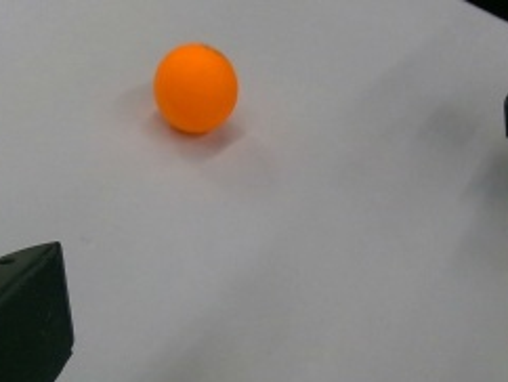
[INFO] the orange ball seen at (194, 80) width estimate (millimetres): 37
